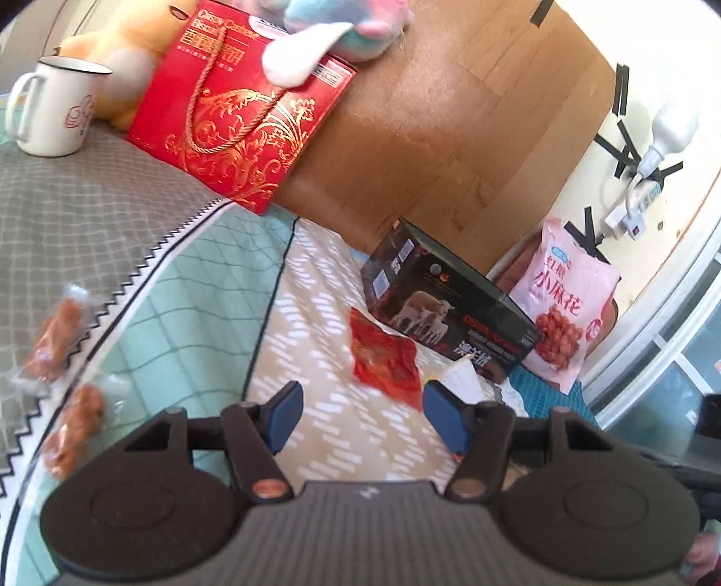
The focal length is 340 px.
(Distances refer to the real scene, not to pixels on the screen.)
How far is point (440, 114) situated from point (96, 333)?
0.46 m

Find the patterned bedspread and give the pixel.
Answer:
(316, 316)

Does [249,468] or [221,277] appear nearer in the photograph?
[249,468]

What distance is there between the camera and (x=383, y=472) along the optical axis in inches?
6.63

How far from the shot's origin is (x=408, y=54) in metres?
0.35

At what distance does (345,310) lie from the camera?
0.29 m

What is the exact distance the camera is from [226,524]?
0.05 metres

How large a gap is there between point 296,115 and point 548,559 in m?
0.38

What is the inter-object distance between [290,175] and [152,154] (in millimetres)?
197

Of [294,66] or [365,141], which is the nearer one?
[294,66]

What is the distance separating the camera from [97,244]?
6.16 inches

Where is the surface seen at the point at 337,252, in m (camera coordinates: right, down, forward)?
(-0.037, -0.069, 0.391)

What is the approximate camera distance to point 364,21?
232 millimetres

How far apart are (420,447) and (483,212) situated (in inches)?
15.46

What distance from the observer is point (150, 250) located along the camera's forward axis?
0.18m

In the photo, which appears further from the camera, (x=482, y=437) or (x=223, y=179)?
(x=223, y=179)

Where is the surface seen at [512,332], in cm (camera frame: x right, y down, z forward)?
(16.1, 2.5, 35.4)

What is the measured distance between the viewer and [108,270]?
0.15m

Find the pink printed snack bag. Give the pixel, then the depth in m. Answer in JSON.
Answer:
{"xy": [563, 302], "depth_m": 0.478}

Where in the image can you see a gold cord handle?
(238, 139)

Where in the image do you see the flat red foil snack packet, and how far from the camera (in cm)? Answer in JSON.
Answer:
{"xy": [383, 356], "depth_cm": 26.3}
